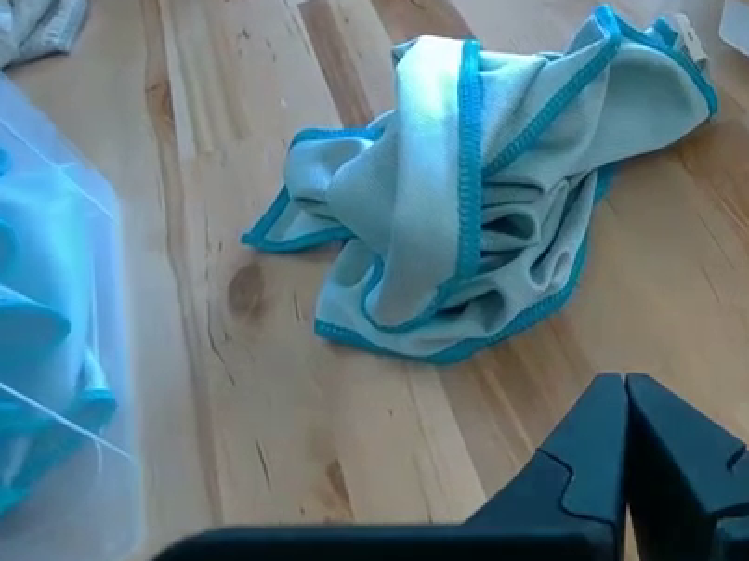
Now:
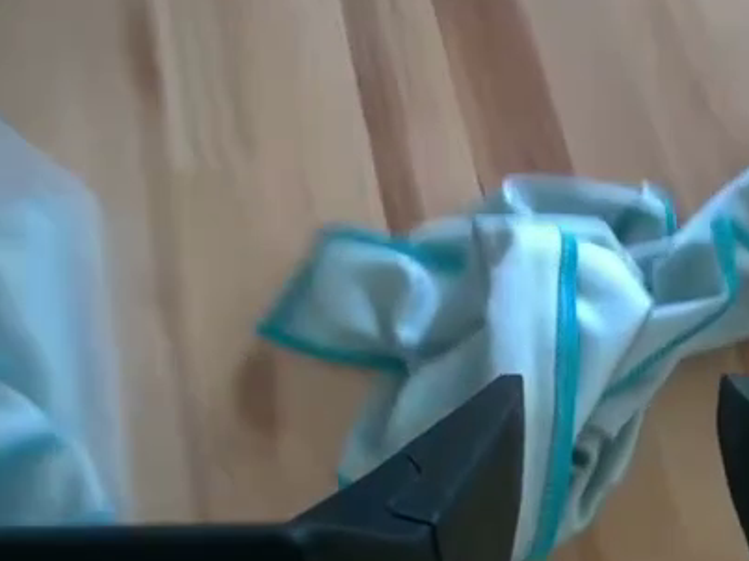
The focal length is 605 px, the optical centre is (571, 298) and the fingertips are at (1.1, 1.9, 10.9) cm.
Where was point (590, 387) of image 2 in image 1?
[489, 121]
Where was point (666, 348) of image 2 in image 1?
[567, 90]
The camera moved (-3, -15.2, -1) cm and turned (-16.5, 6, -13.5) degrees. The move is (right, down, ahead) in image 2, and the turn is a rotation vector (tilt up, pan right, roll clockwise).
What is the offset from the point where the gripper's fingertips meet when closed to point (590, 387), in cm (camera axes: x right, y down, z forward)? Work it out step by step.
Same point in image 1: (489, 121)
Lens distortion: small
Corrected for the turn = (489, 121) rotated by (16.5, -6, 13.5) degrees = (481, -122)
Disparity in y = -122 - 387 = -509 px
Pixels from centre = -122 - 298 = -420 px
Depth = (focal length · move down - pixels from centre · move ahead) / disparity = (605 · (-15.2) - (-420) · (-1)) / (-509) = (-9196 - 420) / (-509) = -9616 / (-509) = 18.9 cm
Right of the camera = (x - centre x) · depth / focal length = (590 - 571) · 18.9 / 605 = 0.6 cm
Down from the camera = (y - centre y) · depth / focal length = (387 - 298) · 18.9 / 605 = 2.8 cm
From the fingertips = (right, down, depth) - fingertips = (0.6, 2.8, 18.9) - (1.1, 1.9, 10.9) = (-0.5, 0.9, 8.0) cm
If I closed now, would that point be between the fingertips? no
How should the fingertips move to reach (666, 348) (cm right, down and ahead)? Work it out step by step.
Same point in image 1: (567, 90)
Lens distortion: small
Corrected for the turn = (567, 90) rotated by (16.5, -6, 13.5) degrees = (577, -134)
Disparity in y = -134 - 348 = -482 px
Pixels from centre = -134 - 298 = -432 px
Depth = (focal length · move down - pixels from centre · move ahead) / disparity = (605 · (-15.2) - (-432) · (-1)) / (-482) = (-9196 - 432) / (-482) = -9628 / (-482) = 20.0 cm
Right of the camera = (x - centre x) · depth / focal length = (666 - 571) · 20.0 / 605 = 3.1 cm
Down from the camera = (y - centre y) · depth / focal length = (348 - 298) · 20.0 / 605 = 1.7 cm
From the fingertips = (right, down, depth) - fingertips = (3.1, 1.7, 20.0) - (1.1, 1.9, 10.9) = (2.0, -0.2, 9.1) cm
If I closed now, would that point be between the fingertips? no
